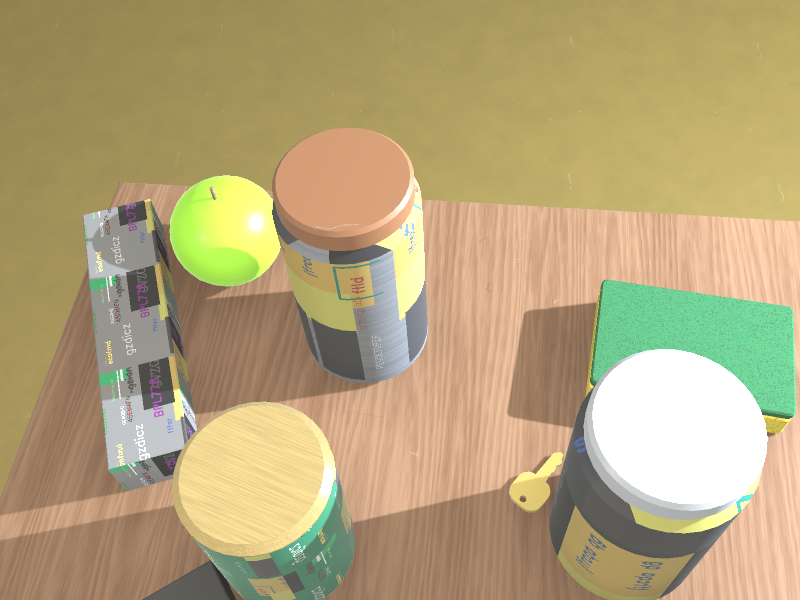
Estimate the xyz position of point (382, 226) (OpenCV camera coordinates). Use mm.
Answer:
(-8, -35, 413)

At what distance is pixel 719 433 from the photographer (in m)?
0.355

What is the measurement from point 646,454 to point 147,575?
285mm

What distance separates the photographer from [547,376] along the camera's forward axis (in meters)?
0.532

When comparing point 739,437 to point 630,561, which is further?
point 630,561

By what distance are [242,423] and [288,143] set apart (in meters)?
1.358

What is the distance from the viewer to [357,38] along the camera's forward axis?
6.101 ft

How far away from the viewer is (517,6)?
188.9cm

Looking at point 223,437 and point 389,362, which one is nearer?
point 223,437

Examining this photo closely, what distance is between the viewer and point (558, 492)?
0.436 m

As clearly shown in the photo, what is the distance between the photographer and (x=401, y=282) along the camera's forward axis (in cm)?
45.6

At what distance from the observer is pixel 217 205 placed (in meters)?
0.533

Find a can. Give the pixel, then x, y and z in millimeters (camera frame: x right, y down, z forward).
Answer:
[266, 502], at (-59, 89, 383)

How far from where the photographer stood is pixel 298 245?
428 mm

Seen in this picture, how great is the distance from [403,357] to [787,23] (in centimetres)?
164.8

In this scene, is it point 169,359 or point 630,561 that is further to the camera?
point 169,359

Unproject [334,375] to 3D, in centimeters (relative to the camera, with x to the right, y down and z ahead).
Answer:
(-4.0, 4.6, 53.2)

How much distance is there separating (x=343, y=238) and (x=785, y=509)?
289 millimetres
